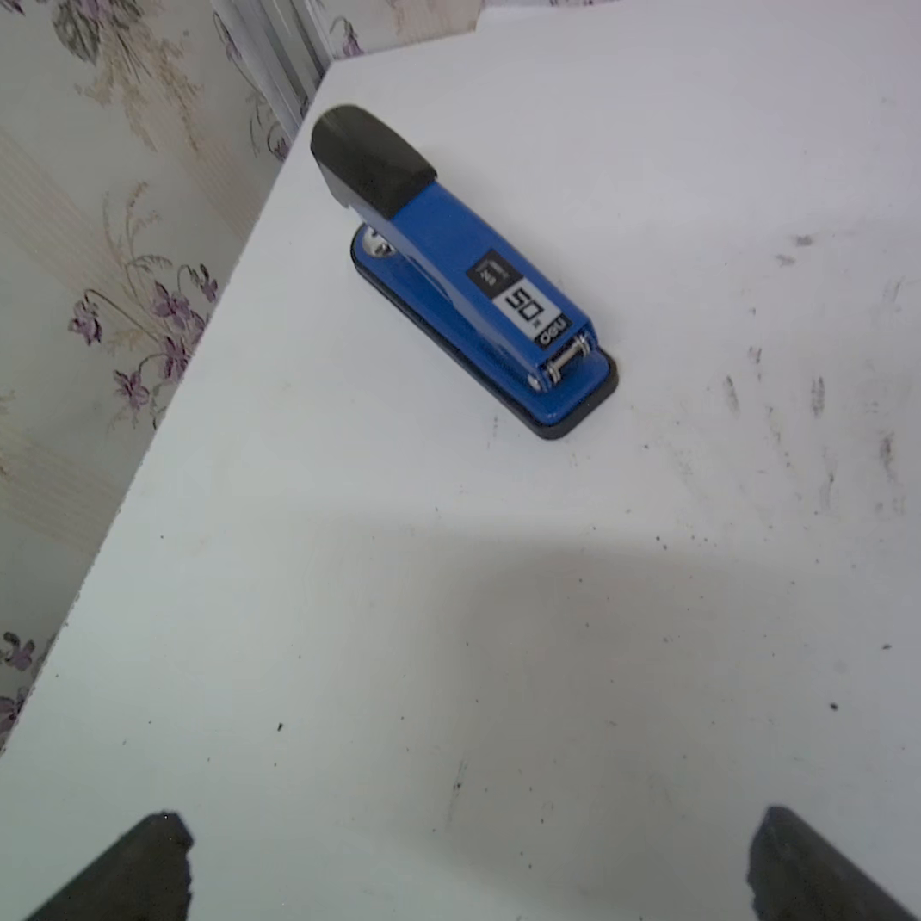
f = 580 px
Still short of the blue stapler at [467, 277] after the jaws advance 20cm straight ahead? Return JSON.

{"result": false}

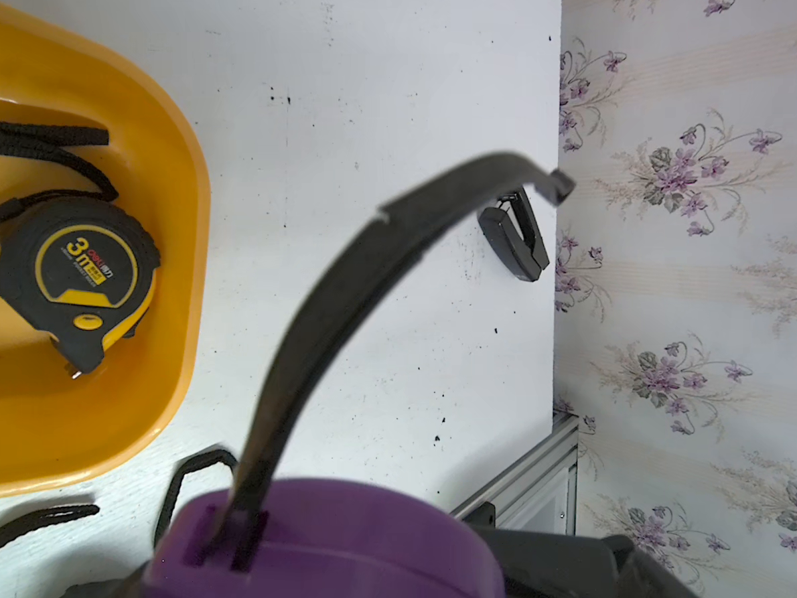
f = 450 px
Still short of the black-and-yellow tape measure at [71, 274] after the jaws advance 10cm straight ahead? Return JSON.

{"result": true}

